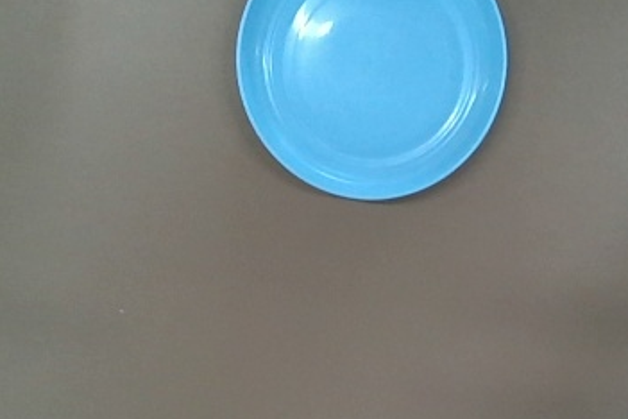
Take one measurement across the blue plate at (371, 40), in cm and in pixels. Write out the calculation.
Physical size: about 20.0 cm
Opposite edges: (237, 59), (505, 59)
Size in pixels = 505 - 237 = 268 px
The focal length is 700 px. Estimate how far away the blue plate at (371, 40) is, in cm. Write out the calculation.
Depth = focal length * physical size / size in pixels = 700 * 20.0 / 268 = 52.2 cm
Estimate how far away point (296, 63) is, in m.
0.528
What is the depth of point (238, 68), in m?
0.515
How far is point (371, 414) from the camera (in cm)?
60.1
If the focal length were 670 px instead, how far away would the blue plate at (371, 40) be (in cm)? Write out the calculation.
Depth = focal length * physical size / size in pixels = 670 * 20.0 / 268 = 50.0 cm
